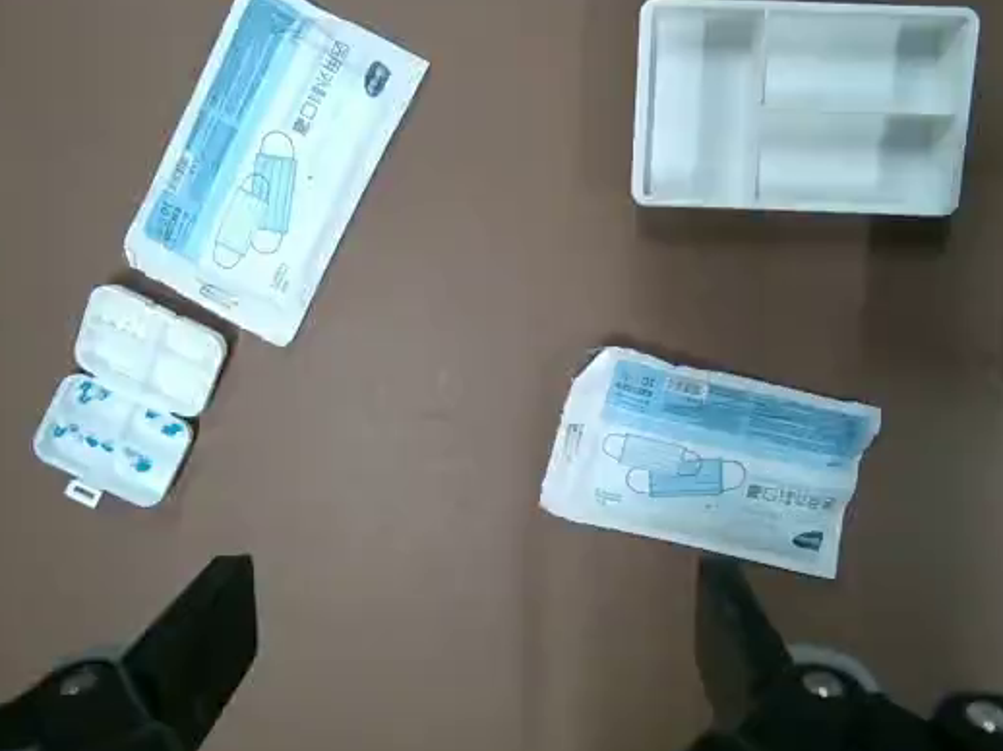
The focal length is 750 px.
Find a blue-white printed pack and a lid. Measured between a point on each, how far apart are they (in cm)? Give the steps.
Blue-white printed pack: pixel (299, 101), depth ~ 55.9 cm
Lid: pixel (161, 359), depth ~ 58.7 cm
Difference across the image ~ 22.6 cm
Depth difference = 58.7 - 55.9 = 2.8 cm
Straight-line distance = sqrt(difference across the image**2 + depth difference**2) = sqrt(22.6**2 + 2.8**2) = 22.8 cm
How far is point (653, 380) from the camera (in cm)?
57.8
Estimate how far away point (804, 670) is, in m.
0.10
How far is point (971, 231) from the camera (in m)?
0.57
